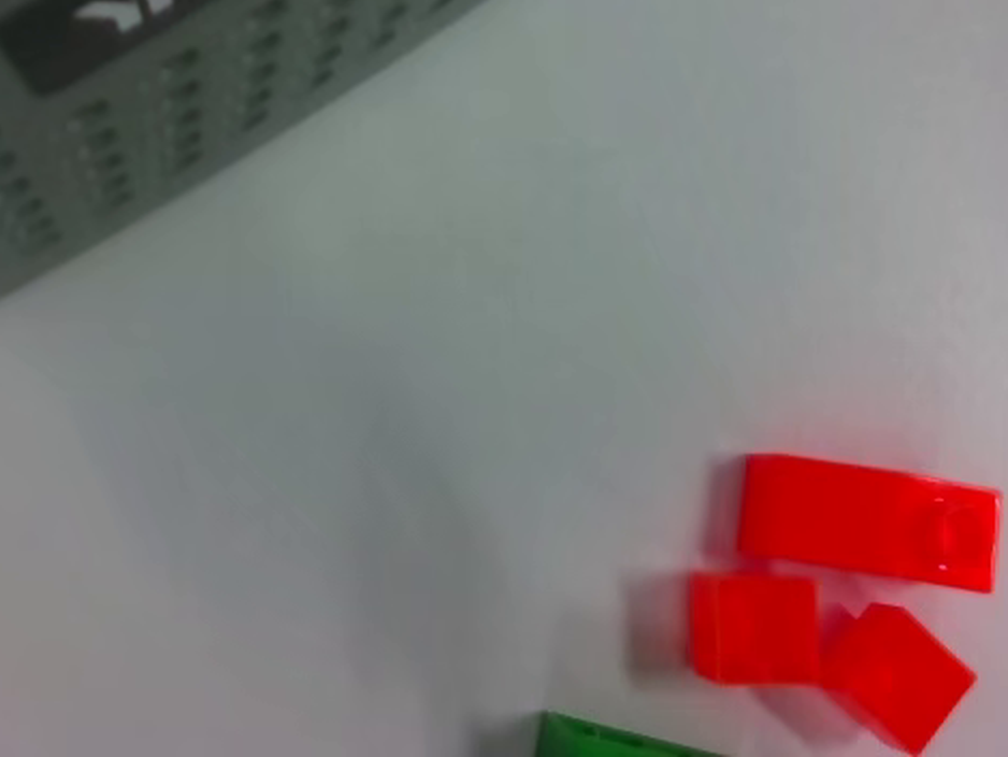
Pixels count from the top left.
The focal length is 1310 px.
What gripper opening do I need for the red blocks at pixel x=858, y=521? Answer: Roughly 1.5 centimeters.
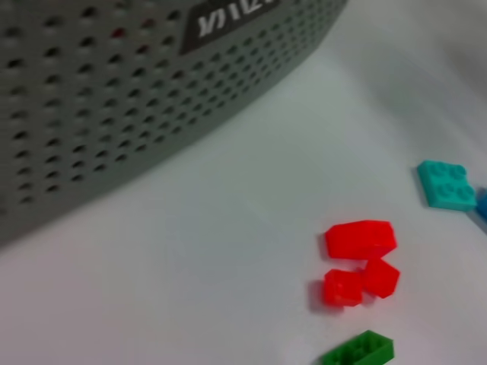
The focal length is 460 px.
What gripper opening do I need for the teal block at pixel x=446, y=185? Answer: Roughly 3.4 centimeters.
